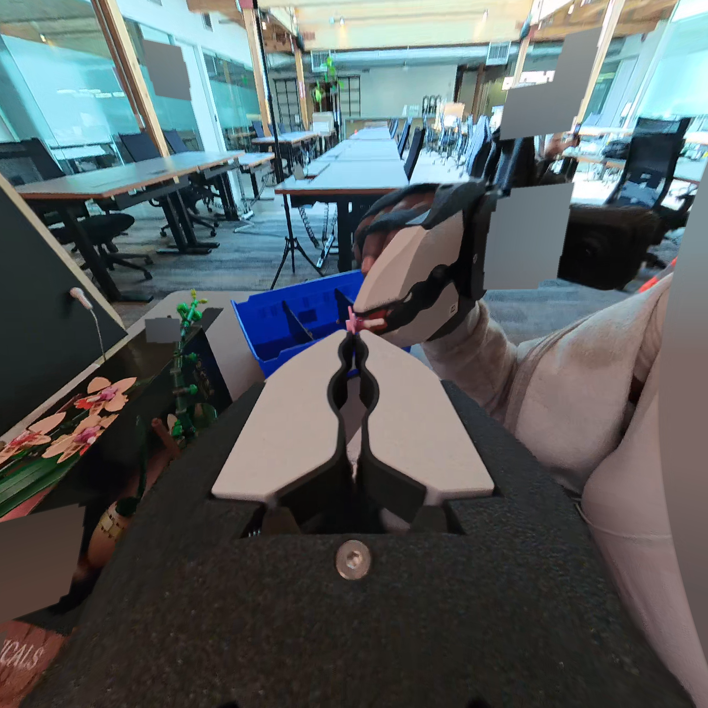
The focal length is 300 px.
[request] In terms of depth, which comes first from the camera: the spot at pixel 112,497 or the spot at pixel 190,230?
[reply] The spot at pixel 112,497.
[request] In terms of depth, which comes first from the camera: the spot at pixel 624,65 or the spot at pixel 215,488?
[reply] The spot at pixel 215,488.
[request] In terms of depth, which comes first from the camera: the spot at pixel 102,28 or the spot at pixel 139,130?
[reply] The spot at pixel 102,28.
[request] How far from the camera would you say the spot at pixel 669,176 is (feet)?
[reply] About 6.2 feet.
